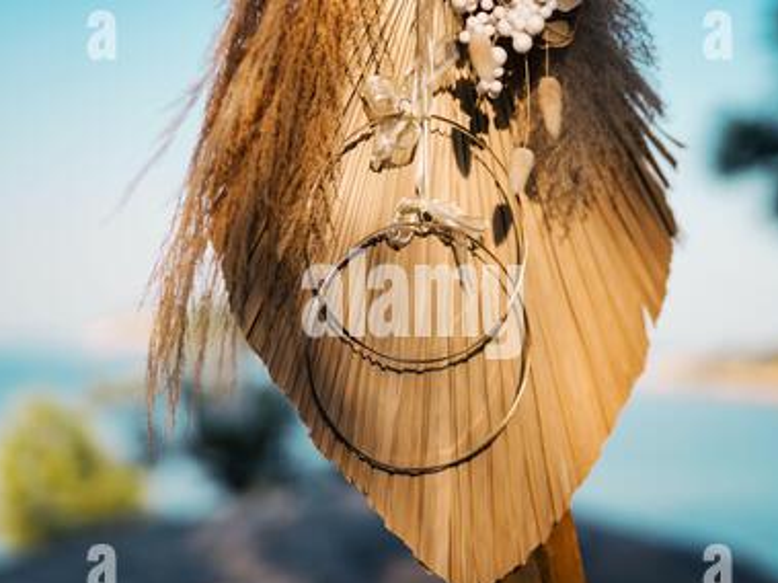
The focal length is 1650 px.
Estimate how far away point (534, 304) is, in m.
1.231
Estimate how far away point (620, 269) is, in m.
1.244
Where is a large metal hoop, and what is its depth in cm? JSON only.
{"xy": [434, 228], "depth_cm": 122.3}
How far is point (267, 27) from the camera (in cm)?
121.9
